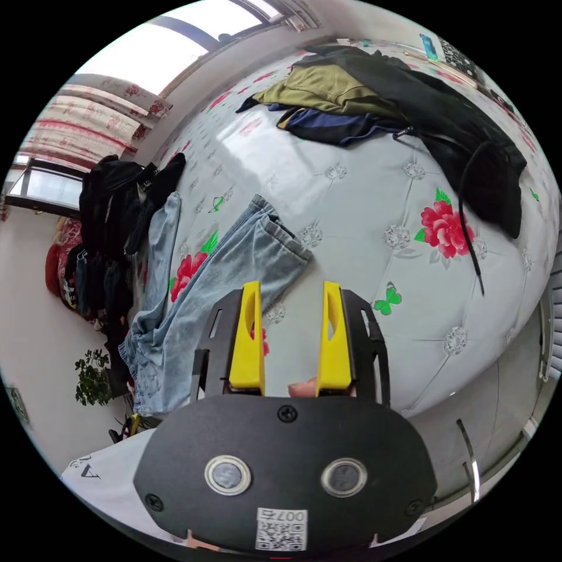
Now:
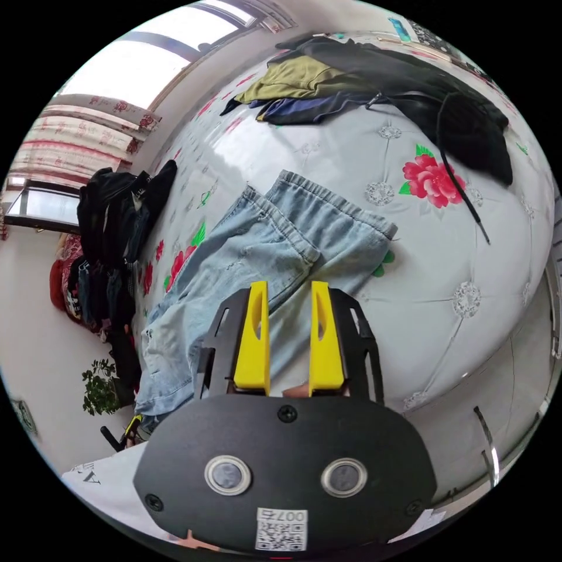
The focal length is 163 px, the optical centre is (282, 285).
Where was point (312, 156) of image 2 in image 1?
[336, 183]
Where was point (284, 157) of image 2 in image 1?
[306, 177]
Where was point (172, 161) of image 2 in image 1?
[181, 154]
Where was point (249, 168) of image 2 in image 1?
[268, 181]
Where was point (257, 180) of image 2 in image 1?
[277, 197]
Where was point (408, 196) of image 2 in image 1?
[422, 244]
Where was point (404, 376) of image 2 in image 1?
[395, 396]
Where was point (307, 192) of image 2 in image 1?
moved
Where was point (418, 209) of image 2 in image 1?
[429, 257]
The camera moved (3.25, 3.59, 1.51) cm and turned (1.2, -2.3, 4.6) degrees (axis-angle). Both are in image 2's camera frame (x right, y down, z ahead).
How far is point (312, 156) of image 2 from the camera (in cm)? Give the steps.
Match in image 1: (336, 183)
Lens distortion: too large to triangulate
Depth by eye ≈ 19.9 cm
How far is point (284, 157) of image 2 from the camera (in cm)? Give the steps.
Match in image 1: (306, 177)
Lens distortion: too large to triangulate
Depth by eye ≈ 22.6 cm
